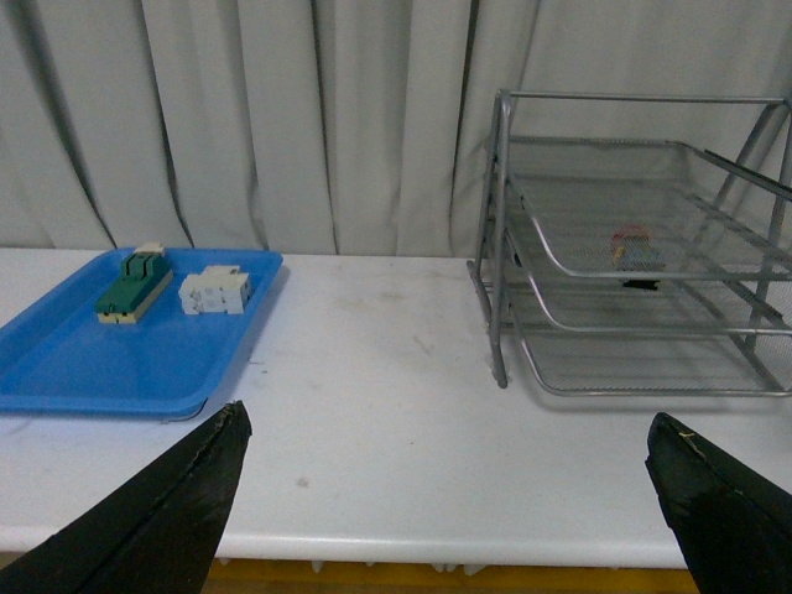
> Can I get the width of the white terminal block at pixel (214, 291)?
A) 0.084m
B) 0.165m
A) 0.084m
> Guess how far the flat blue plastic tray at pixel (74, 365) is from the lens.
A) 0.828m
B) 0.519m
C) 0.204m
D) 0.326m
B) 0.519m
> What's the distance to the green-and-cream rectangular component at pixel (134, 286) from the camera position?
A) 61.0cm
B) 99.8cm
A) 61.0cm
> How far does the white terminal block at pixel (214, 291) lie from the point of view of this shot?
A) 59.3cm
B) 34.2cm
A) 59.3cm
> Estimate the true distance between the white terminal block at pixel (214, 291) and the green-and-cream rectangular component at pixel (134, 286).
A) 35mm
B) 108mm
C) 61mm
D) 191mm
B) 108mm
